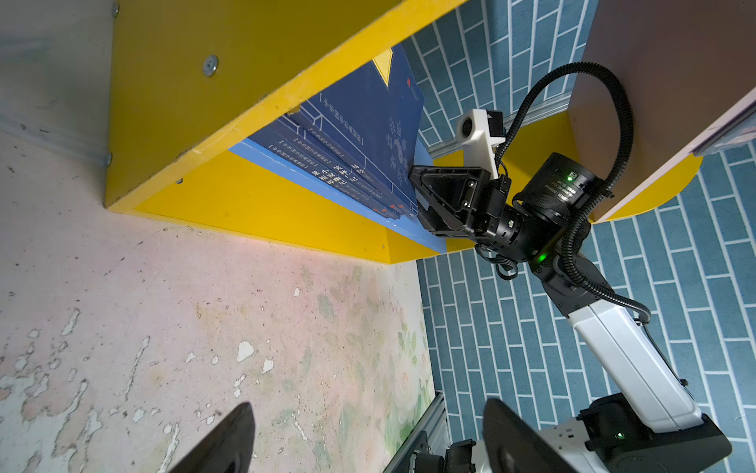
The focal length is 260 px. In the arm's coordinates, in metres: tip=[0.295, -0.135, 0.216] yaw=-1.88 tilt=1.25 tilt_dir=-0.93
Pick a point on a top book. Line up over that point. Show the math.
Top book: pixel (360, 117)
Going straight down, the gripper lands at: (110, 400)
Offset right in the image ≈ 0.021 m
Offset up in the image ≈ 0.170 m
Image right, in the arm's axes = (cos(yaw), sin(yaw)) = (cos(-1.88), sin(-1.88)) = (-0.304, -0.953)
Image up, in the arm's axes = (-sin(yaw), cos(yaw)) = (0.953, -0.304)
Move = offset right × image right + offset up × image up = 0.021 × (-0.304, -0.953) + 0.170 × (0.953, -0.304) = (0.156, -0.072) m
Target = tip + move = (0.295, -0.135) + (0.156, -0.072) = (0.451, -0.207) m
Length of the move = √(0.156² + (-0.072)²) = 0.172 m
Lined up before moving (within 0.02 m)? 0.172 ≥ 0.02, so no
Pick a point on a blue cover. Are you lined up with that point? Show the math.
Blue cover: pixel (266, 136)
Going straight down, the gripper lands at: (110, 400)
Offset right in the image ≈ -0.025 m (measured in the arm's xy plane; from this camera angle, the point appears right of the landing spot)
Offset up in the image ≈ 0.127 m
Image right, in the arm's axes = (cos(yaw), sin(yaw)) = (cos(-1.88), sin(-1.88)) = (-0.304, -0.953)
Image up, in the arm's axes = (-sin(yaw), cos(yaw)) = (0.953, -0.304)
Move = offset right × image right + offset up × image up = -0.025 × (-0.304, -0.953) + 0.127 × (0.953, -0.304) = (0.129, -0.015) m
Target = tip + move = (0.295, -0.135) + (0.129, -0.015) = (0.424, -0.150) m
Length of the move = √(0.129² + (-0.015)²) = 0.130 m
Lined up (within 0.02 m)? 0.130 ≥ 0.02, so no
